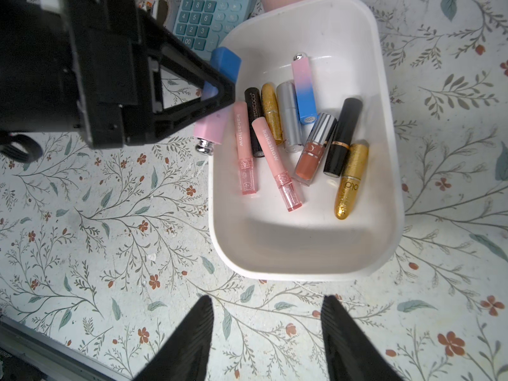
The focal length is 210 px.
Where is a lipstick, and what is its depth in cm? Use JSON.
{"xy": [263, 132], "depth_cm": 24.3}
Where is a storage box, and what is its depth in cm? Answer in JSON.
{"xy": [271, 243], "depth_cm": 25.0}
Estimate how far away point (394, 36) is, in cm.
25.1
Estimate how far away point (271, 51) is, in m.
0.257
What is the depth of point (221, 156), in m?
0.231
